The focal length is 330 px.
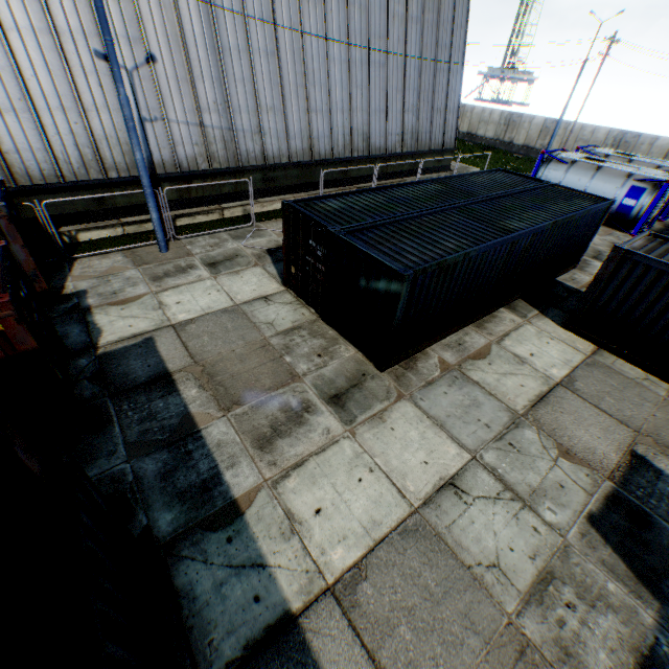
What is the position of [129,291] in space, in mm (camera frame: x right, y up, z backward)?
(-6841, 1445, -11141)

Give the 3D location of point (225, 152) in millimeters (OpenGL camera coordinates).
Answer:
(-5199, 8682, -15922)

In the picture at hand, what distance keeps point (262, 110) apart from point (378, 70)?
7.98 metres

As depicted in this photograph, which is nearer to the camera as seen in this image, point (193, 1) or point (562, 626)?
point (562, 626)

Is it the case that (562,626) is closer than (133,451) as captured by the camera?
Yes

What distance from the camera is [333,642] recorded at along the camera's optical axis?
190 inches

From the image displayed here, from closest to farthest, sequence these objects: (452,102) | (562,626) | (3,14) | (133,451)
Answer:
(562,626)
(133,451)
(3,14)
(452,102)

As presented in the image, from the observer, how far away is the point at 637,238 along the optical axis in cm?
1007

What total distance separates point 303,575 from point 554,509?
196 inches

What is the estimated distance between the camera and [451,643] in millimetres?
4906

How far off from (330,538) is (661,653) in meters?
5.16

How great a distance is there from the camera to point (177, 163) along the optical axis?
1482 cm

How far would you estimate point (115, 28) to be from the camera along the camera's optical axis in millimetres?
12281

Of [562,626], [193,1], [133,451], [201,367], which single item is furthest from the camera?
[193,1]

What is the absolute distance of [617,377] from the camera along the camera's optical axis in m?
9.68

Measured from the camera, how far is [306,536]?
5.85 m

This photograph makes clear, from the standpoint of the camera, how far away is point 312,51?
16.7m

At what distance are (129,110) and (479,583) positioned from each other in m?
14.9

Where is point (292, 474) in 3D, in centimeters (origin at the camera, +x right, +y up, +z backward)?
(-85, -280, -671)

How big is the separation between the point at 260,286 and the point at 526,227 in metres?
8.93

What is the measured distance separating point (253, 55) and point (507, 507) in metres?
19.6

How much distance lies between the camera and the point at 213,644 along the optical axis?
470 centimetres

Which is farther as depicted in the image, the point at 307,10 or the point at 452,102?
the point at 452,102
